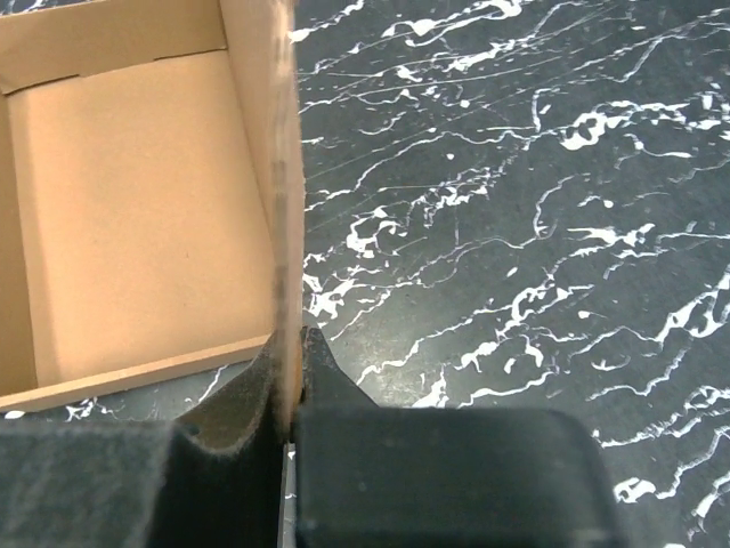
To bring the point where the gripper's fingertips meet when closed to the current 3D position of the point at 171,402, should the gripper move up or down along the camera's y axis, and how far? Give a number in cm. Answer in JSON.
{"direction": "down", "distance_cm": 7.3}

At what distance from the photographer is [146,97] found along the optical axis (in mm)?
384

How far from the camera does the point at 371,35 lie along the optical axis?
421 millimetres

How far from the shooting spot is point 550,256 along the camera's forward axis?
38.4 cm

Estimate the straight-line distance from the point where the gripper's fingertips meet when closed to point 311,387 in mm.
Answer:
55

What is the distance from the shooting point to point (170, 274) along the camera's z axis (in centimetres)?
34.8

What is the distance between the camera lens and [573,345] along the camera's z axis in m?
0.369

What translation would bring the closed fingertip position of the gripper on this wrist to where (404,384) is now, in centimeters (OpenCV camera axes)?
(4.8, 5.9, 20.8)

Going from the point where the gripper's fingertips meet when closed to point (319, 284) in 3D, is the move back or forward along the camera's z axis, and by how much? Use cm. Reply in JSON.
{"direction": "forward", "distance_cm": 22.1}

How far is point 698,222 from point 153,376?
0.415 metres

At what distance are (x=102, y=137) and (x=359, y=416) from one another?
1.359 ft

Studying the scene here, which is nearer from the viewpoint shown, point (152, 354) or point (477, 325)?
point (152, 354)

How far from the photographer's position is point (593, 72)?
42.4 cm

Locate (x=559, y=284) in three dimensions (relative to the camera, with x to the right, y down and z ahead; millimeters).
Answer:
(143, 8, 379)

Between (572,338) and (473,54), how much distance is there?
0.243 m

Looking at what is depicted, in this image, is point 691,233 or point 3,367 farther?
point 691,233

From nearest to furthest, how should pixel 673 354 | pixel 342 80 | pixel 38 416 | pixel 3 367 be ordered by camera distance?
pixel 3 367 → pixel 38 416 → pixel 673 354 → pixel 342 80

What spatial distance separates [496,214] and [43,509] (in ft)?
1.266

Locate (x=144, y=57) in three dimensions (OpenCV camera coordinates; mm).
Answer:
(-178, -175, 385)

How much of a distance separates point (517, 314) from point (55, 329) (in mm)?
332

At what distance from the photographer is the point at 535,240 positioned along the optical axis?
0.386m

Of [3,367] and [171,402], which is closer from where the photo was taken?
[3,367]

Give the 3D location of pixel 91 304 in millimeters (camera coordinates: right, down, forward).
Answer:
(-196, 22, 338)

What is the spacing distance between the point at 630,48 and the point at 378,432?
1.624 feet

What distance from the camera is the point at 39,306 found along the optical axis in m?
0.333

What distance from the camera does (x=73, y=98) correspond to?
0.379 meters

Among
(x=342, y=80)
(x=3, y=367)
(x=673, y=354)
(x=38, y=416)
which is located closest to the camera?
(x=3, y=367)
